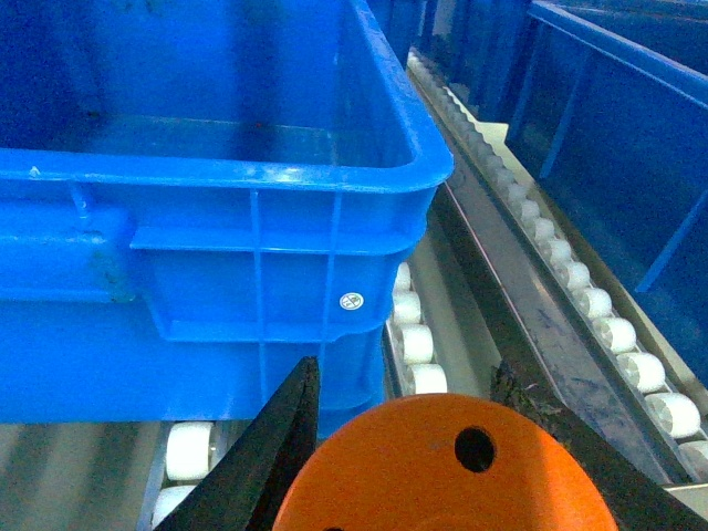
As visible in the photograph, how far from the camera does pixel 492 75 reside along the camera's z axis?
1.979ft

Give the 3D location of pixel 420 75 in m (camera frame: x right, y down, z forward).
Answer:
(0.114, -0.376, 0.828)

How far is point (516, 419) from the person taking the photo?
7.2 centimetres

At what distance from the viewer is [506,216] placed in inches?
19.69

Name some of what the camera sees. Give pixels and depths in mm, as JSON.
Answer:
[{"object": "small orange plastic cylinder cap", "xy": [443, 470], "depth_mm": 62}]

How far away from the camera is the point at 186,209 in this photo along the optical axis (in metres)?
0.142

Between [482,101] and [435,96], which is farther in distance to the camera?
[435,96]

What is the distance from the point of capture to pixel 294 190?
13.8 cm

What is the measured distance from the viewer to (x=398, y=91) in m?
0.215

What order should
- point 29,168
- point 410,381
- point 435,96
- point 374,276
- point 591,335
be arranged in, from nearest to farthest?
point 29,168
point 374,276
point 410,381
point 591,335
point 435,96

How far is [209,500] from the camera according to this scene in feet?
0.202

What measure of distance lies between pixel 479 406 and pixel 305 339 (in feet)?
0.397

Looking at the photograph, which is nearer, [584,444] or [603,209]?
[584,444]

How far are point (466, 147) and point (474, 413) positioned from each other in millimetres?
605

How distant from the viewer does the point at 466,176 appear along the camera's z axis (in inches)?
18.91

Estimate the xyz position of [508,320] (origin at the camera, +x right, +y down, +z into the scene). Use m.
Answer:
(0.111, 0.033, 0.331)

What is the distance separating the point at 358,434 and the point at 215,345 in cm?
13.6
